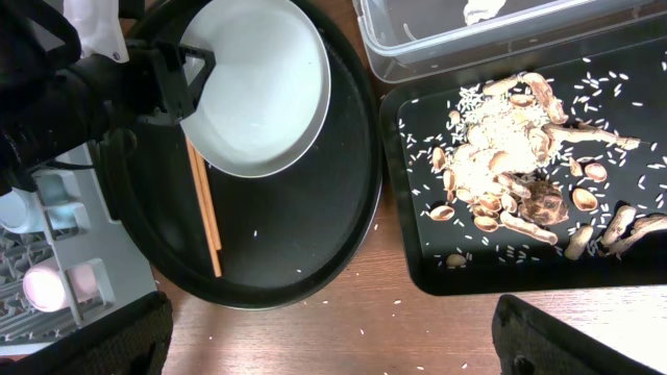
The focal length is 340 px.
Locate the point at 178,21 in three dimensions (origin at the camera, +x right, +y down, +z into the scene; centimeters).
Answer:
(-17.3, -18.9, 38.3)

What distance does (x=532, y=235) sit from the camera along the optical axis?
0.300 m

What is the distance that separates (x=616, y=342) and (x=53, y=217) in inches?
22.86

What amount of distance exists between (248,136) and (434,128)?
0.198 m

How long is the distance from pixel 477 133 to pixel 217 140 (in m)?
0.274

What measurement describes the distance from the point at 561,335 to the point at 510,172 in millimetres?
256

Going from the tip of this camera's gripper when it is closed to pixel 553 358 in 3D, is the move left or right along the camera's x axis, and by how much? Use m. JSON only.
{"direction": "right", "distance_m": 0.047}

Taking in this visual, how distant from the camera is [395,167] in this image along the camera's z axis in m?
0.323

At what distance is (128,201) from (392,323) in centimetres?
36.4

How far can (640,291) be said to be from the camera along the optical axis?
0.282 m

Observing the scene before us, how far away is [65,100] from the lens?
22.8 centimetres

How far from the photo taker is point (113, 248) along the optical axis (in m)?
0.423

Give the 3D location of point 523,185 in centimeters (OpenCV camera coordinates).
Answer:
(16.8, -0.1, 29.3)

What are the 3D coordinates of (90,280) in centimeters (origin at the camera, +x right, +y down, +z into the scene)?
(-29.0, 11.4, 40.4)

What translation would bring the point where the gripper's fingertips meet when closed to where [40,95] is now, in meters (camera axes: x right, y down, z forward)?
(-0.187, -0.094, 0.121)

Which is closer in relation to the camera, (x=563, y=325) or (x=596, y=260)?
(x=563, y=325)

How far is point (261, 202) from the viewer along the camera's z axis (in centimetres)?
38.6

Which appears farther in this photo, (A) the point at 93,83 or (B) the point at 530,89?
(B) the point at 530,89

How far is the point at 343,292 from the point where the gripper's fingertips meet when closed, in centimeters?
29.1

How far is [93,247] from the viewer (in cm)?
40.3

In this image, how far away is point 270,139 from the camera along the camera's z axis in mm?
369

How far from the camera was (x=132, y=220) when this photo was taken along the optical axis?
1.444ft

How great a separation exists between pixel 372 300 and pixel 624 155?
259 millimetres

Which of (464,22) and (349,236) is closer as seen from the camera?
(464,22)

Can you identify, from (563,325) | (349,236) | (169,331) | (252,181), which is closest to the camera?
(563,325)

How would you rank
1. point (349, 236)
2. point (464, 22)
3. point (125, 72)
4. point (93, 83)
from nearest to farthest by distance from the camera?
point (93, 83) < point (125, 72) < point (464, 22) < point (349, 236)

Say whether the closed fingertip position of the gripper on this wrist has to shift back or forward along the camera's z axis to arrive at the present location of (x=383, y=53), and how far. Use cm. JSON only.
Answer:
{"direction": "forward", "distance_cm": 14.4}
